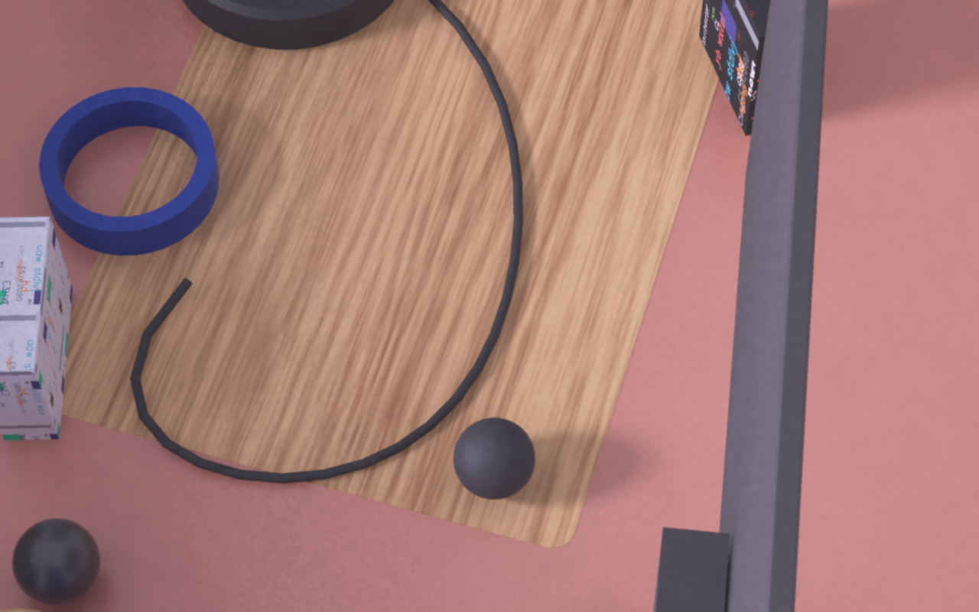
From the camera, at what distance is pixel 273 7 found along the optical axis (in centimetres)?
133.0

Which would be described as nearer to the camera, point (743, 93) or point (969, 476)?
point (969, 476)

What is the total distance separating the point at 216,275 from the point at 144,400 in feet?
0.278

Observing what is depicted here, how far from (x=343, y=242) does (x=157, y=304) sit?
4.13 inches

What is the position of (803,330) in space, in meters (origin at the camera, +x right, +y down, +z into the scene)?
(0.090, 0.007, 0.687)

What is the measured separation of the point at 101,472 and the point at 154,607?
0.082 meters

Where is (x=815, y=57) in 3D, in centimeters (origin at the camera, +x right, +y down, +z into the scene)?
(10.1, -7.7, 73.7)

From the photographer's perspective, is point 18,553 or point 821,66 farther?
point 18,553

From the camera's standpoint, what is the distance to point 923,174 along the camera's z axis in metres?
1.309

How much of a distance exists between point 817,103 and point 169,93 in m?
0.649

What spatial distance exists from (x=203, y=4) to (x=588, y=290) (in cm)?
27.8

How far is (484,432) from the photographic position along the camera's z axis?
3.884ft

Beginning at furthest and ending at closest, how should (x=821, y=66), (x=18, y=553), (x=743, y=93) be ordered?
(x=743, y=93) > (x=18, y=553) > (x=821, y=66)

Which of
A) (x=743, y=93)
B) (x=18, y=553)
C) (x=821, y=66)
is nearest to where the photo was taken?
(x=821, y=66)

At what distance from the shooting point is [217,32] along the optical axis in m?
1.359

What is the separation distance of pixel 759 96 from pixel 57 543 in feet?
1.309

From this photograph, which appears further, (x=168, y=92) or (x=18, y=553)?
(x=168, y=92)

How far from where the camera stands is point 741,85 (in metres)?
1.303

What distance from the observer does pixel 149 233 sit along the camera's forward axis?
127.3 cm

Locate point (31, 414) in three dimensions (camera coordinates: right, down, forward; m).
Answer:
(-0.231, 0.055, 1.206)

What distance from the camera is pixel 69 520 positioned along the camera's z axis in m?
1.171

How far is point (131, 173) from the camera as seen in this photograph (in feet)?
4.317

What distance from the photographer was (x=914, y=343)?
125.4 cm
